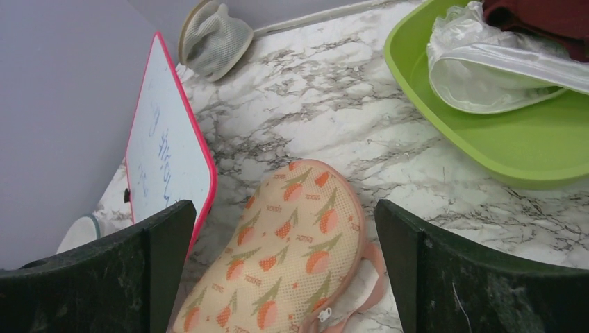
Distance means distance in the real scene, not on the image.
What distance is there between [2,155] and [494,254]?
33.40 inches

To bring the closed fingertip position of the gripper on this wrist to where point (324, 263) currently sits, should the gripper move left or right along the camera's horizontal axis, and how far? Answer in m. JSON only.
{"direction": "right", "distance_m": 0.037}

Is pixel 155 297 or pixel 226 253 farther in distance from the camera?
pixel 226 253

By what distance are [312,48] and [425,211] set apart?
392 mm

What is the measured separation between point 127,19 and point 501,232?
94.6 centimetres

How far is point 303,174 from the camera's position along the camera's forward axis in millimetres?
390

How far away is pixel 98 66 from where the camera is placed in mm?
747

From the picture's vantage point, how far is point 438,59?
31.7cm

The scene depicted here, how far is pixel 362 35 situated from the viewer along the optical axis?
0.533 meters

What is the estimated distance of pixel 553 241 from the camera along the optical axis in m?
0.270

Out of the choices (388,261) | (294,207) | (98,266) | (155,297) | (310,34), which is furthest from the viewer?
(310,34)

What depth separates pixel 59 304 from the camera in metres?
0.064

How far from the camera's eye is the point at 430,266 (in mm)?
89

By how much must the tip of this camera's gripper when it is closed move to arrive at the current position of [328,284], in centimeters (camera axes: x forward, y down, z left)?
(16.7, 10.4, -4.1)

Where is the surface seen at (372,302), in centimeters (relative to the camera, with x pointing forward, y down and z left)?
(32.1, 14.4, -8.1)

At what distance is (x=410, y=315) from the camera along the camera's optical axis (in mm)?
106

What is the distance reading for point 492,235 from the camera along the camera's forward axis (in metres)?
0.296

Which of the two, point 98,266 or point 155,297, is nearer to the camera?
point 98,266

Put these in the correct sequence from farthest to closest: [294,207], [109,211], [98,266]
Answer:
[109,211]
[294,207]
[98,266]

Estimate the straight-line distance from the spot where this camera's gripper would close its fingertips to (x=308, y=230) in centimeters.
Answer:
21.0

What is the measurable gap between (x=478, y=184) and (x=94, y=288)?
35.2 cm

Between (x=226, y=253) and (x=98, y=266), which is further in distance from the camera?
(x=226, y=253)

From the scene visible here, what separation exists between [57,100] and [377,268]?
2.539 feet

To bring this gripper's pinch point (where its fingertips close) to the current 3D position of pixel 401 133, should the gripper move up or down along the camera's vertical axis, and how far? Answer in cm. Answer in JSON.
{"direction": "up", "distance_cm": 6.5}

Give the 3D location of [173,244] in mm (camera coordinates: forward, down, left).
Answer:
(123, 31, 50)

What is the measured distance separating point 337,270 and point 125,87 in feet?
2.520

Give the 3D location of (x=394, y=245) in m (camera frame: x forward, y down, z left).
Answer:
(0.122, 0.031, -0.040)
